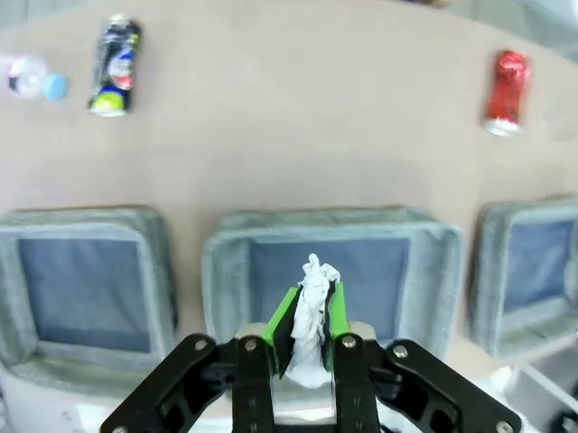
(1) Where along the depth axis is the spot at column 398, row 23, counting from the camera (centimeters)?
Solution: 35.8 centimeters.
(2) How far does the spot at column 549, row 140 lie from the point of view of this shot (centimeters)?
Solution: 41.4 centimeters.
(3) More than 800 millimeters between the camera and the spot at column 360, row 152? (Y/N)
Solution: N.
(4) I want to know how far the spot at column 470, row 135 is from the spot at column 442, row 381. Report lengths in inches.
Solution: 16.1 inches.
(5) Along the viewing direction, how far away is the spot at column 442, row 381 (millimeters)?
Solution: 83 millimeters.
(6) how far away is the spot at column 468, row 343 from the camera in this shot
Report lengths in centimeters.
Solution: 45.9 centimeters.
